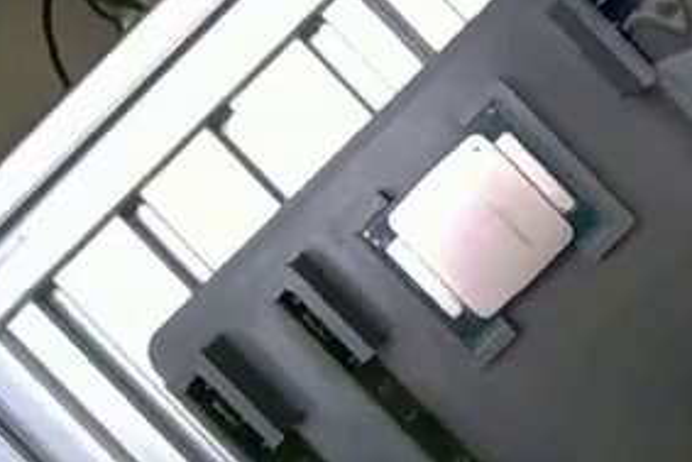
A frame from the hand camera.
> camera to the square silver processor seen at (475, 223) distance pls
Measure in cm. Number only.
27.3
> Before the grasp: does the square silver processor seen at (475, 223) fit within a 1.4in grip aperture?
no
